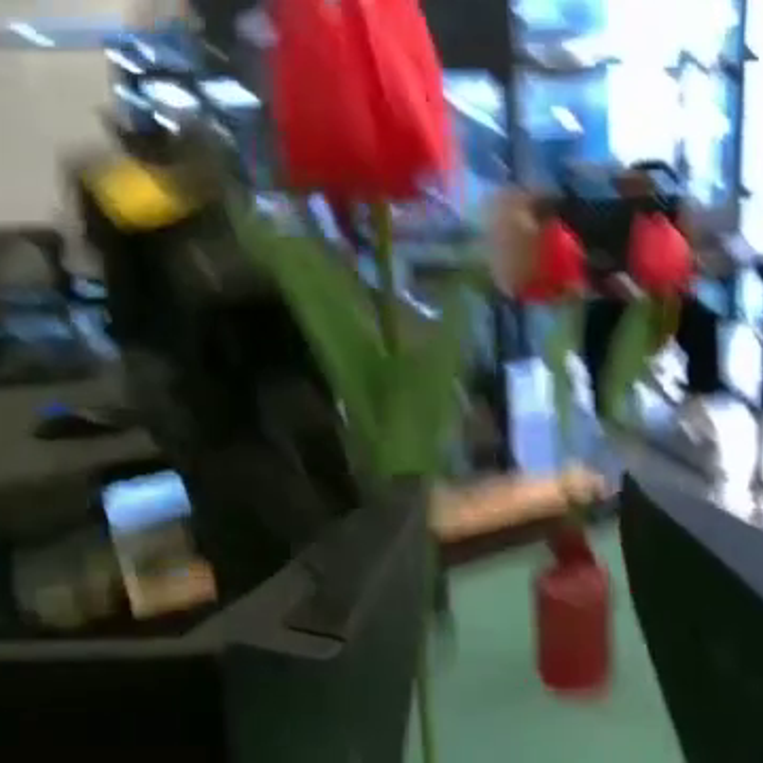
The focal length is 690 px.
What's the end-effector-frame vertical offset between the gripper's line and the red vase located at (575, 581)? Down: 248 millimetres.
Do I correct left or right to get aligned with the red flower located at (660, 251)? Right.
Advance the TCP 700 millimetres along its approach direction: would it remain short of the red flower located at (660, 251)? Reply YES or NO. NO.
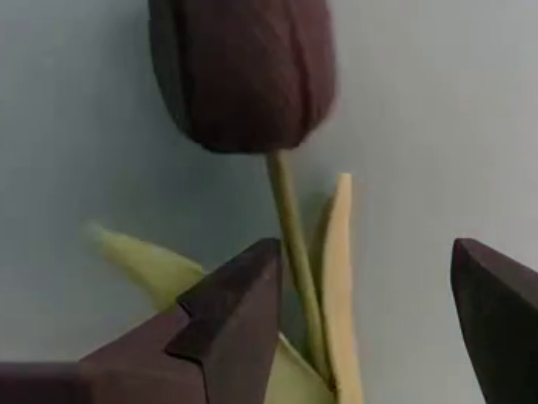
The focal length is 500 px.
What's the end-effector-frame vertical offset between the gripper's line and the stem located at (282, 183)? Up: 15 millimetres.
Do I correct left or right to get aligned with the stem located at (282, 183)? Left.
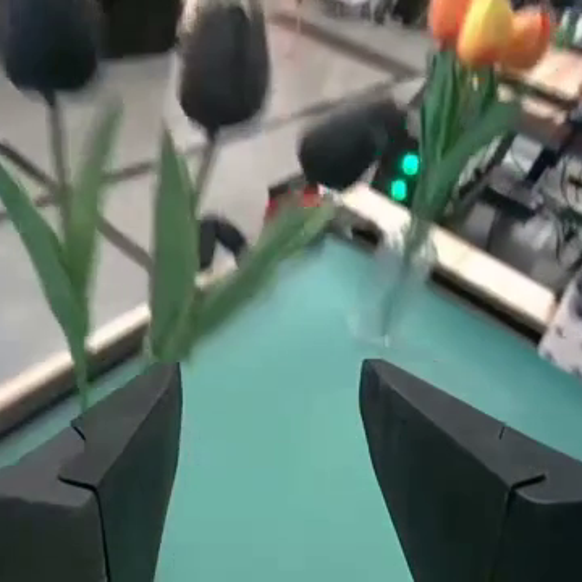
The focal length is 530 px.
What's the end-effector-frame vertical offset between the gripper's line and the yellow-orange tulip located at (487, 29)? Up: 104 millimetres.
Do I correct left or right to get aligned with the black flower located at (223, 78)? Left.
